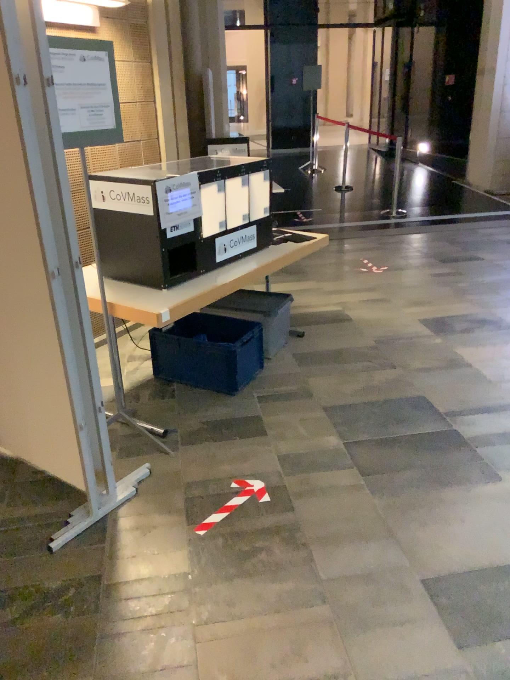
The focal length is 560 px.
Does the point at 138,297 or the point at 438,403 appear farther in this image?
the point at 438,403

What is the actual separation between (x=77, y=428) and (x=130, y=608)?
0.70 m

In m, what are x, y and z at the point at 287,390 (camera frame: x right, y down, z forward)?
(0.19, 0.34, 3.29)

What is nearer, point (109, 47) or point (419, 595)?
point (419, 595)

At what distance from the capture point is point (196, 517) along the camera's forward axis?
2293mm

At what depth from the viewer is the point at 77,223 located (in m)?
2.76

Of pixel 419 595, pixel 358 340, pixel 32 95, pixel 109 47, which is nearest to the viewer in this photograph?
pixel 32 95

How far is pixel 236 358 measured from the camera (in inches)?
127

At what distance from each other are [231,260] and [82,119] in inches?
45.0

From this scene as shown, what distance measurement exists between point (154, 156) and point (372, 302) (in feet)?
6.72

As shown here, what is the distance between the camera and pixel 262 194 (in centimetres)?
332

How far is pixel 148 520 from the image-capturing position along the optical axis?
2.29 meters

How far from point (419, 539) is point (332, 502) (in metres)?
0.38

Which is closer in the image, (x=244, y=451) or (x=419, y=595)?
(x=419, y=595)

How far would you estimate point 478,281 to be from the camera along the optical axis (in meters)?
4.98

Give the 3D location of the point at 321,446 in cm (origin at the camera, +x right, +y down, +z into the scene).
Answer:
(33, 55, 275)

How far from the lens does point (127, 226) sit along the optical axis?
2701 mm

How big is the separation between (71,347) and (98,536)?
76 cm

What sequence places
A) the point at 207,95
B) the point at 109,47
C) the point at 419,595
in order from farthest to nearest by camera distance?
the point at 207,95, the point at 109,47, the point at 419,595

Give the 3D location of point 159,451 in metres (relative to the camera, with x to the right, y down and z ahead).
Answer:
(-0.46, 0.58, 2.75)

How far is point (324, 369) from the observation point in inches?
139

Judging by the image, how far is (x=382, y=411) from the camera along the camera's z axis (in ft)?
9.91

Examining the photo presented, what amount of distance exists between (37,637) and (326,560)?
100 cm
